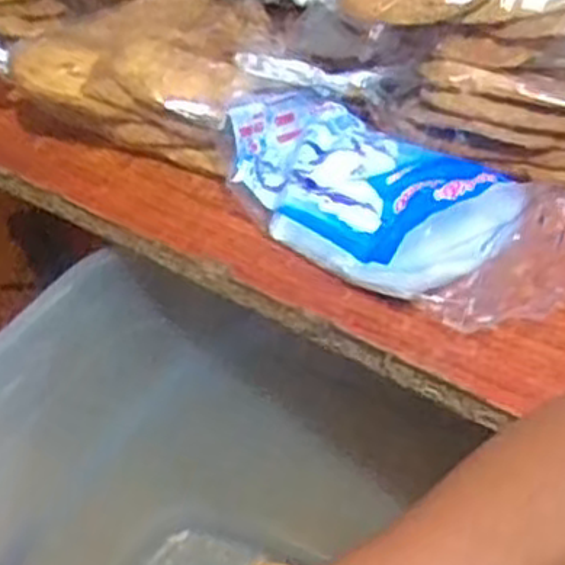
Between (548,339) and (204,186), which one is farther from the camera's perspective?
(204,186)

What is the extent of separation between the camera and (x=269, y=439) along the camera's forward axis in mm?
585

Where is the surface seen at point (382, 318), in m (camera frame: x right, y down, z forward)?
(0.045, 0.016, 0.441)

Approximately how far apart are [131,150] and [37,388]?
0.143 metres

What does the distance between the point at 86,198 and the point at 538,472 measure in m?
0.293

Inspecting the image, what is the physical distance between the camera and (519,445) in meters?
0.344

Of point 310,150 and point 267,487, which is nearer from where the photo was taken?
point 310,150

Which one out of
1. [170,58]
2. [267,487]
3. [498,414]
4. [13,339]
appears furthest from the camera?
[267,487]

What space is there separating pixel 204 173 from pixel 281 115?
0.054 m

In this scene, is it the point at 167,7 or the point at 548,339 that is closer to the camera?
the point at 548,339

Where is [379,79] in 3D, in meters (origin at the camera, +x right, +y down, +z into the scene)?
(0.054, -0.113, 0.525)

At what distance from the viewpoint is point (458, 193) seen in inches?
18.46

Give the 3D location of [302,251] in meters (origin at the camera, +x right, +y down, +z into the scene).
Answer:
(0.010, -0.015, 0.472)

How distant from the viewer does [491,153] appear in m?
0.507

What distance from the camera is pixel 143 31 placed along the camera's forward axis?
1.837ft

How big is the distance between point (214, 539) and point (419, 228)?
31.6 cm

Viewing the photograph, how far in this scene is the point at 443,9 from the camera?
1.636ft

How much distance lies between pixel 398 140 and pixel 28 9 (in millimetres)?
282

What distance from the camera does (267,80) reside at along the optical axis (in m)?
0.528

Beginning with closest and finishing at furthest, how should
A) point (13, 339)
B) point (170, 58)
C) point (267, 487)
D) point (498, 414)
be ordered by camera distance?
point (498, 414)
point (13, 339)
point (170, 58)
point (267, 487)

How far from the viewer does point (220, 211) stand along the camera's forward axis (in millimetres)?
509

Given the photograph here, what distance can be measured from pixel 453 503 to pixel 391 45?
279 millimetres

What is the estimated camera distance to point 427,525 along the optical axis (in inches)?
13.33
